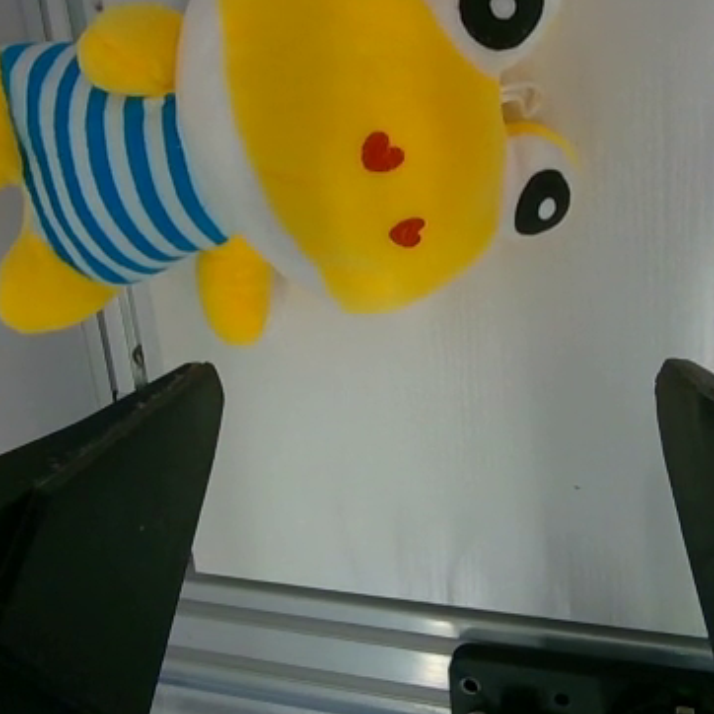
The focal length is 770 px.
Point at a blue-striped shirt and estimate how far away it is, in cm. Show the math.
Pixel: (111, 182)
Edge pixels: (62, 44), (146, 276)
Apparent size = √((146 - 62)² + (276 - 44)²) = 247 px
Physical size ≈ 8.0 cm
Depth = focal length · physical size / apparent size = 770 · 8.0 / 247 = 24.9 cm
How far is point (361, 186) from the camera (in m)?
0.20
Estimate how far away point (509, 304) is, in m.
0.29
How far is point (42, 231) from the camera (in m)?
0.26
